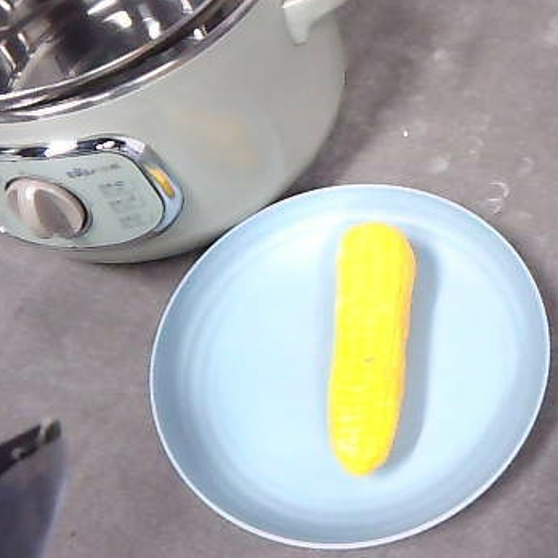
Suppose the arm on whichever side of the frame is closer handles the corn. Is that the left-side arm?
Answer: No
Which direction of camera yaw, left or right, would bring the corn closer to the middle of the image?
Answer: Right
